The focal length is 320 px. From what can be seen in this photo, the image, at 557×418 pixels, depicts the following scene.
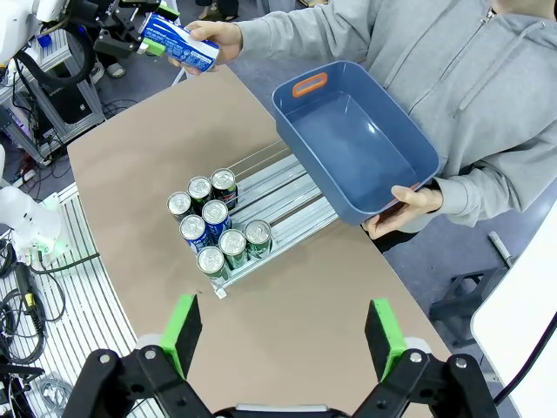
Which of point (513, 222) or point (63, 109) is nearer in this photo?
point (63, 109)

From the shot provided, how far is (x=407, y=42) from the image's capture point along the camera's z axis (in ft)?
1.587

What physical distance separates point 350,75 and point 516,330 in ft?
2.660

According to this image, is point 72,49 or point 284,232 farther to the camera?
point 72,49

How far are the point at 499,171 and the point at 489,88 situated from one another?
0.576 feet

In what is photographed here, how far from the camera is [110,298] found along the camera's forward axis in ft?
2.592

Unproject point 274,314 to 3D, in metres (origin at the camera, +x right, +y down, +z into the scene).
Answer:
(-0.008, 0.215, 0.670)

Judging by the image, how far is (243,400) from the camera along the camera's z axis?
1.953 feet

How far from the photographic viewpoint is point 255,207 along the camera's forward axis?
29.98 inches

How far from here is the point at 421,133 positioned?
0.506 metres

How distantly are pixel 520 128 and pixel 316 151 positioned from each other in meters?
0.383

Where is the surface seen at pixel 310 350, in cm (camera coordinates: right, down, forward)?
(7.1, 29.2, 64.2)

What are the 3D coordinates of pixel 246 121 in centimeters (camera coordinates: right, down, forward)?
(-9.0, -27.5, 86.6)

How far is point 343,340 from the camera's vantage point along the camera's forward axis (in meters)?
0.652

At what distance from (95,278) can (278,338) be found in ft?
1.873

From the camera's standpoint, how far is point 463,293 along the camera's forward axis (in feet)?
5.074

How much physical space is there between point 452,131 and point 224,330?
0.616 metres

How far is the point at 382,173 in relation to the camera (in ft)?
1.856

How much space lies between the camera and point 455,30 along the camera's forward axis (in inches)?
15.73

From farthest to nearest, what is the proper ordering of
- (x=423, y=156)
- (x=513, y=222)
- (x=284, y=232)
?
(x=513, y=222) → (x=284, y=232) → (x=423, y=156)

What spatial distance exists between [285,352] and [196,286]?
0.811 feet

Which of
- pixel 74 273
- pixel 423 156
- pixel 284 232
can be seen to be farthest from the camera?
pixel 74 273
